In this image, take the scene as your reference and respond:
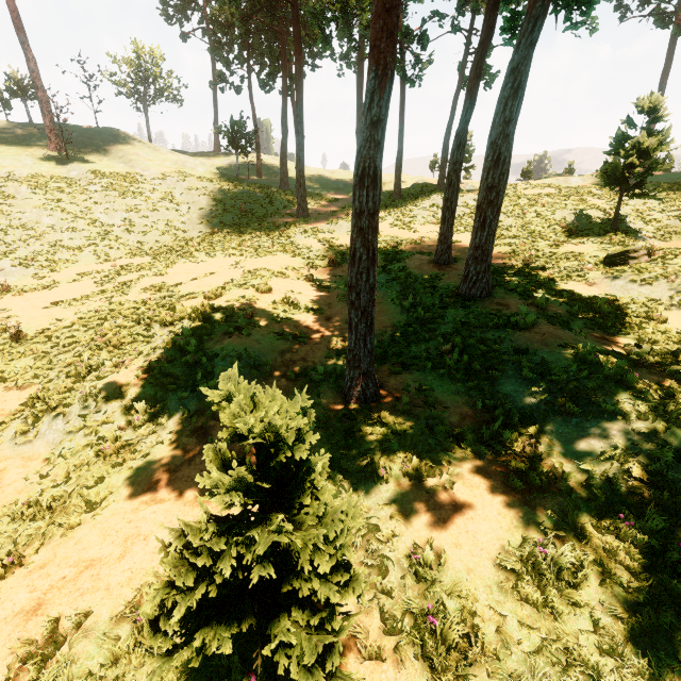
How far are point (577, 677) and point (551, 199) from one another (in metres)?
28.5

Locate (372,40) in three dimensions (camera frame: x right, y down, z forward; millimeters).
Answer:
(502, -4636, 5270)

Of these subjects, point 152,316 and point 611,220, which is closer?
point 152,316

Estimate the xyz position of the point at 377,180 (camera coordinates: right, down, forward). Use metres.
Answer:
(0.66, -2.87, 6.09)

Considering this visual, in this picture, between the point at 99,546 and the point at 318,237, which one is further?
the point at 318,237

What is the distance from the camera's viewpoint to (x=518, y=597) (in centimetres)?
411

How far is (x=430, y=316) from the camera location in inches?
434

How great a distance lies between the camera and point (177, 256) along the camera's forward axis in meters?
21.6

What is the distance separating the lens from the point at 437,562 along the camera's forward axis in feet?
14.7

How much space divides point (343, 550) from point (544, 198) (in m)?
30.0

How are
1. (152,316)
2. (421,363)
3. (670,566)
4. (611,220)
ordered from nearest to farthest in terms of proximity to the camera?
(670,566) → (421,363) → (152,316) → (611,220)

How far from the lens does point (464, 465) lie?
587 centimetres

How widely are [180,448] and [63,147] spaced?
42406mm

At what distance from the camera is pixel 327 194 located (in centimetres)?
3875

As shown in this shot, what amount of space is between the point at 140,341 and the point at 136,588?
8.61m

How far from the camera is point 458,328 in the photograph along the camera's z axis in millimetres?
10211

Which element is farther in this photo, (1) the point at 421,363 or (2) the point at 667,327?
(2) the point at 667,327

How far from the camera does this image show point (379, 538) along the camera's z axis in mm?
4934

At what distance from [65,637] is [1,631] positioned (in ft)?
2.98

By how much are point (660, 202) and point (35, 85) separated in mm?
52001

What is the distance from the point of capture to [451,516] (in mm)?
4988

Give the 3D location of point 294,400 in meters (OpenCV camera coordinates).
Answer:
(-0.34, 0.45, 2.53)

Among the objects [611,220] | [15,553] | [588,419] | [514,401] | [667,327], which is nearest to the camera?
[15,553]
